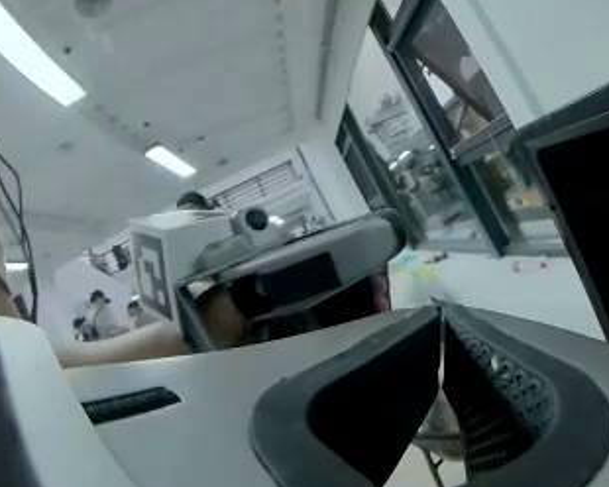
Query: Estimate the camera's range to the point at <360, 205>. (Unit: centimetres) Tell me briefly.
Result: From the viewpoint of this photo, the point at <360, 205> is 410.0 centimetres away.
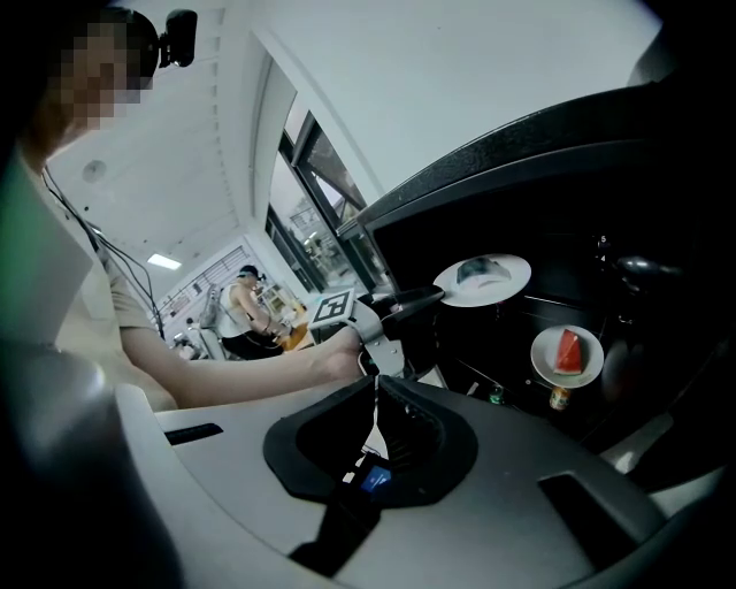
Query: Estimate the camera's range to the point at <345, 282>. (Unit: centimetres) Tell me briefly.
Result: From the viewpoint of this photo, the point at <345, 282> is 242.5 centimetres away.
